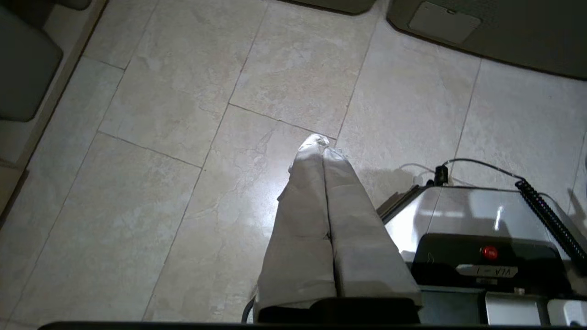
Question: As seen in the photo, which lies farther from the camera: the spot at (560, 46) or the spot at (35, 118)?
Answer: The spot at (35, 118) sits farther back.

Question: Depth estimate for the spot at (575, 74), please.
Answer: It's roughly 85.7 centimetres from the lens.

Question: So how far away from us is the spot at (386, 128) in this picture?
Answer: It's about 89.4 centimetres away.

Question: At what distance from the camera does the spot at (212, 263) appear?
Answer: About 85.1 centimetres from the camera.

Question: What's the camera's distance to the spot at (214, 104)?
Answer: I'd estimate 92.1 centimetres.

